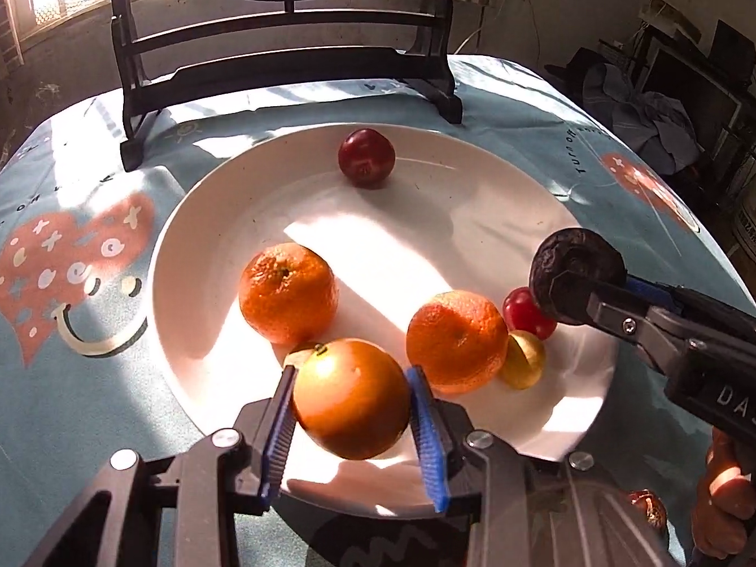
Prompt: What horizontal direction, left or right, takes the white plate seen at (215, 242) to the red plum in this picture?
Response: right

Prompt: In the photo, is the white plate seen at (215, 242) right or left of the small red fruit seen at (520, 311)?
Response: left

Prompt: Considering the gripper fingers open to 5.6 cm, is the red plum too wide to fit between them?
Response: no

